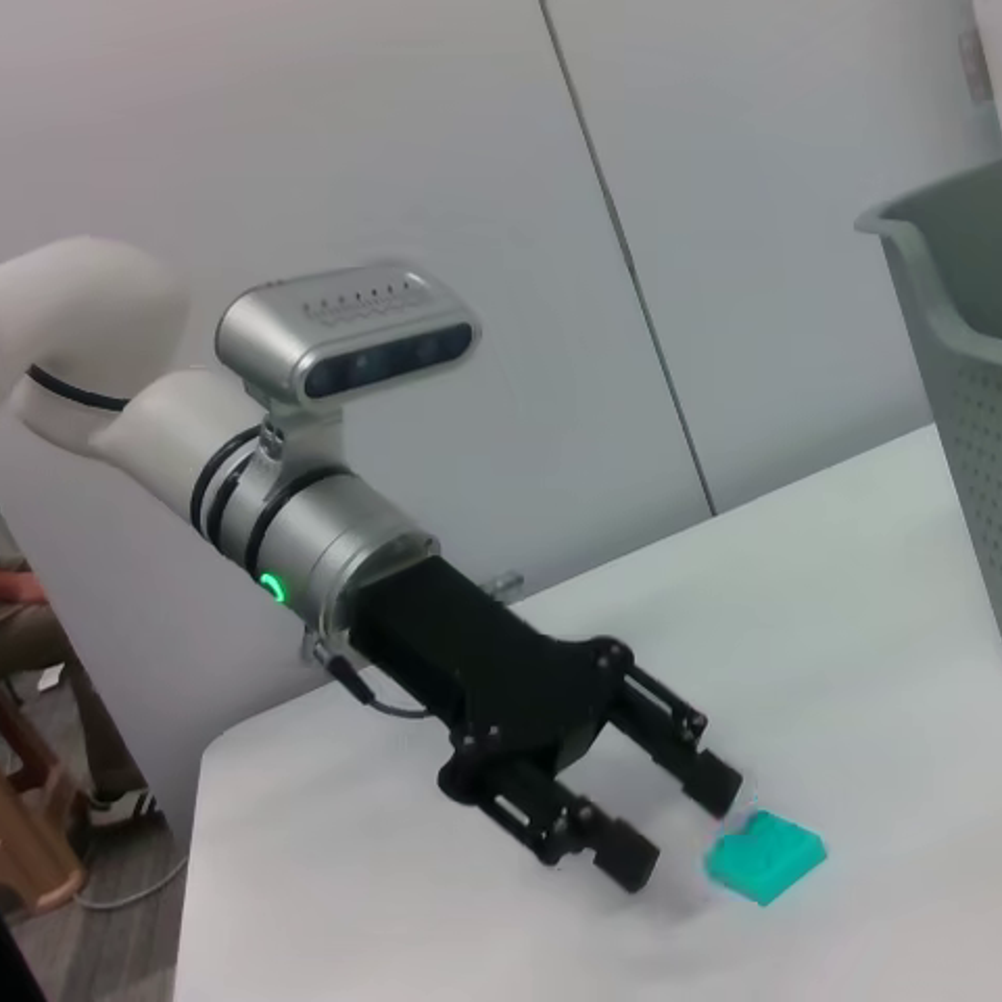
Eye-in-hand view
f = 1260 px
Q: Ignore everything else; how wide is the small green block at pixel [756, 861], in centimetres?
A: Approx. 3.5 cm
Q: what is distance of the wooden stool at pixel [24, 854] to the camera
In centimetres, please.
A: Approx. 243.8 cm
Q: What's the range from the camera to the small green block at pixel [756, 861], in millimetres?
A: Approx. 463 mm
